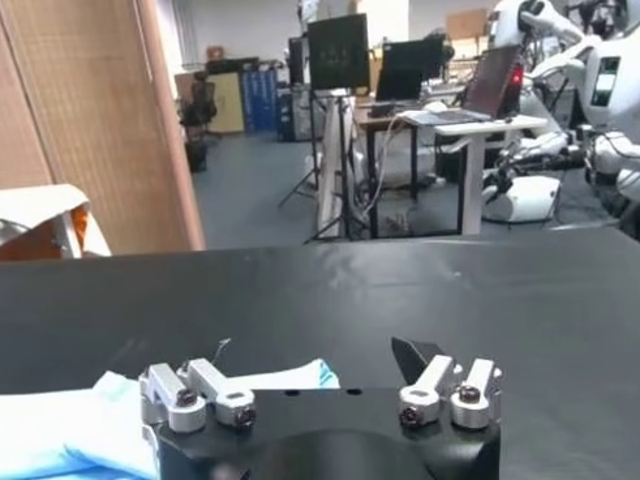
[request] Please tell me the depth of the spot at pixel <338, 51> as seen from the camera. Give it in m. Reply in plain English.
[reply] I'd estimate 2.08 m.
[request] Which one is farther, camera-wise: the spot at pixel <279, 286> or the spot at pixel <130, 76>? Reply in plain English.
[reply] the spot at pixel <130, 76>
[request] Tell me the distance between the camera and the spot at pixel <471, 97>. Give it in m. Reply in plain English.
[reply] That's 1.89 m.
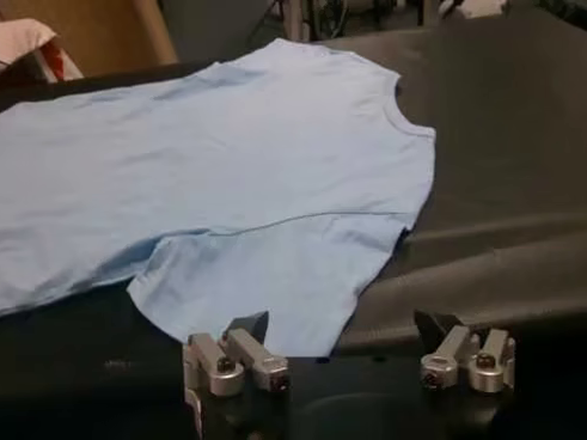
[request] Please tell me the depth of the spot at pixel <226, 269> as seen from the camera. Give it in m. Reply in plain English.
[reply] I'd estimate 0.32 m.
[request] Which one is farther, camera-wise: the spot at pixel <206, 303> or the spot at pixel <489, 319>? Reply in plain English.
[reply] the spot at pixel <206, 303>
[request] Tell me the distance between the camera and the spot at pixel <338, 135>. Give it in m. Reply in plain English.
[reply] That's 0.46 m.
